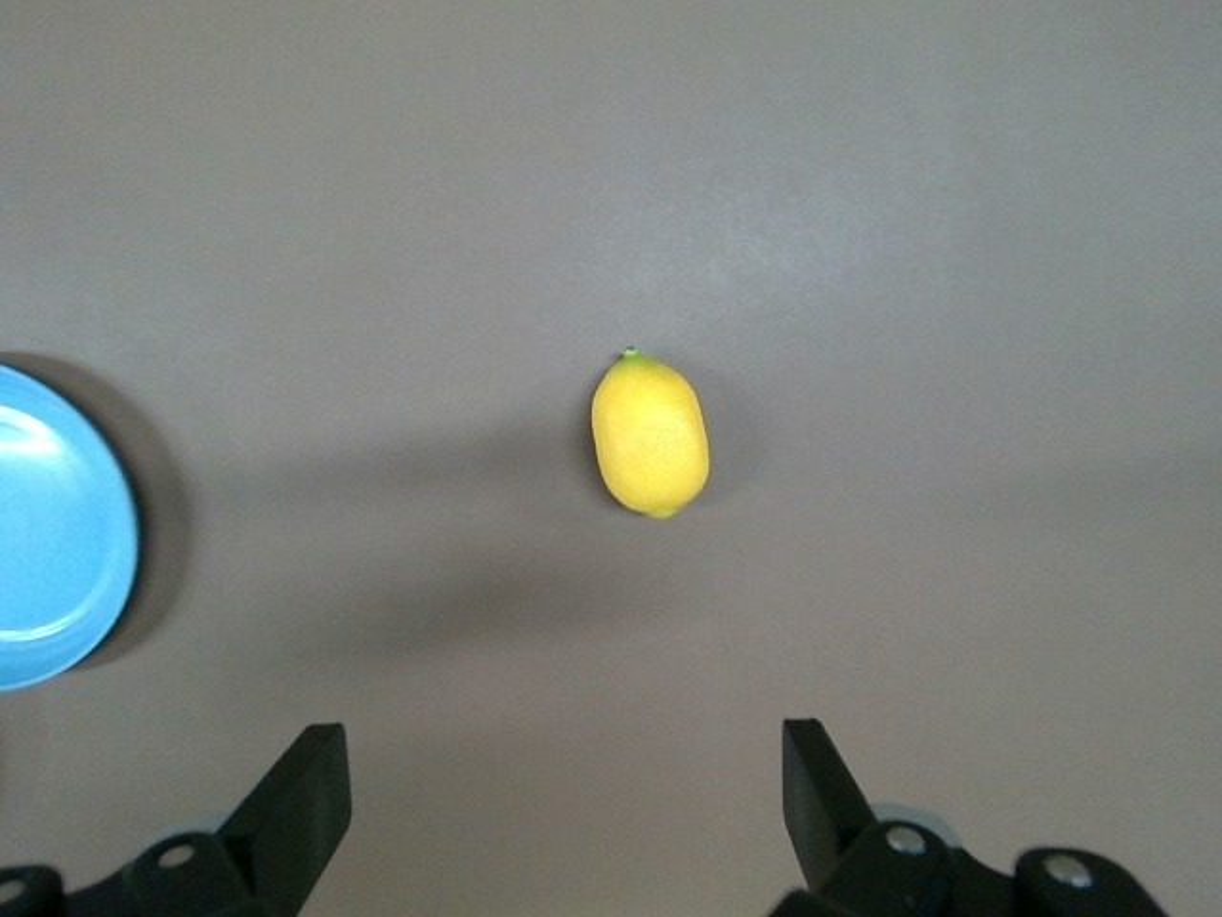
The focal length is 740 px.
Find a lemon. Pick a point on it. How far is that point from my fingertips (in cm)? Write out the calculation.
Where the fingertips would meet: pixel (567, 730), depth ≈ 16.4 cm
Lemon: pixel (648, 434), depth ≈ 37.9 cm
Forward = object depth − fingertip depth = 37.9 − 16.4 = 21.5 cm
Right of the fingertips ≈ 2.7 cm
Down from the fingertips ≈ -7.3 cm
Total distance = √(forward² + right² + down²) = √(21.5² + 2.7² + (-7.3)²) = 22.9 cm
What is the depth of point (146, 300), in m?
0.42
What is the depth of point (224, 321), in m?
0.42
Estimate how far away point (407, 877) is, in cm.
47.9
